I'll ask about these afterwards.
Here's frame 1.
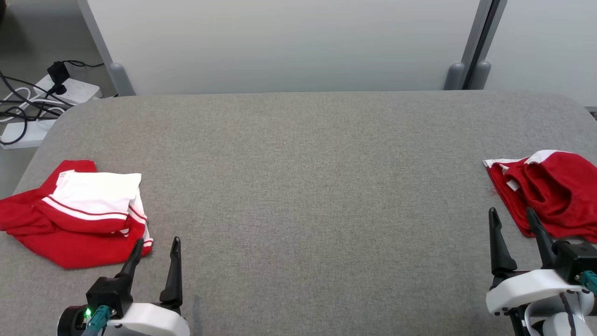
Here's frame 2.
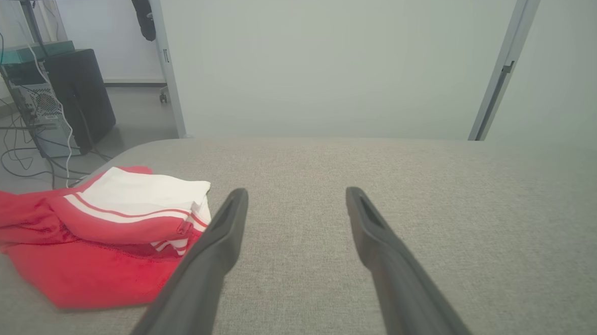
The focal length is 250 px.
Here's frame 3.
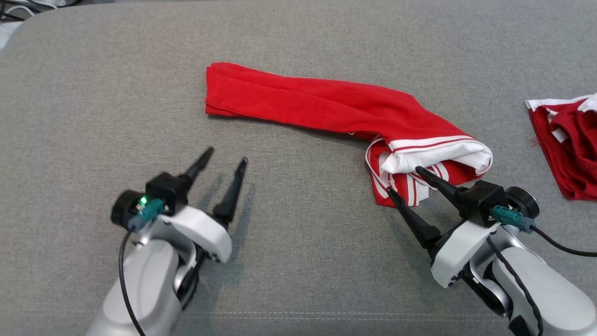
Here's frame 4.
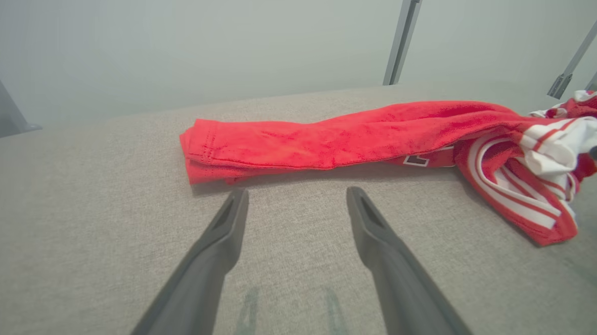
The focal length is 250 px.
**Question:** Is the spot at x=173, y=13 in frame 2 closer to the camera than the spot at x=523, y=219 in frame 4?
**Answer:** no

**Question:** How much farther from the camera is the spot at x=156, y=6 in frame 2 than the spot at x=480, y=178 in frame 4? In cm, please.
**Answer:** 43.0

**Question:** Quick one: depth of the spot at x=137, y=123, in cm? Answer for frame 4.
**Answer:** 31.1

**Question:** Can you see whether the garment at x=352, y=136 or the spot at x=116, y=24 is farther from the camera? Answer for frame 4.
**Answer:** spot at x=116, y=24

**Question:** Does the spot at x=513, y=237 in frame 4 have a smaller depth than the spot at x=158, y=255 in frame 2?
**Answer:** yes

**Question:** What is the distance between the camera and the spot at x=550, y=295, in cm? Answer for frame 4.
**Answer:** 15.8

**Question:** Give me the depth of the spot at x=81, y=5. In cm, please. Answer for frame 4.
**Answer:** 44.8

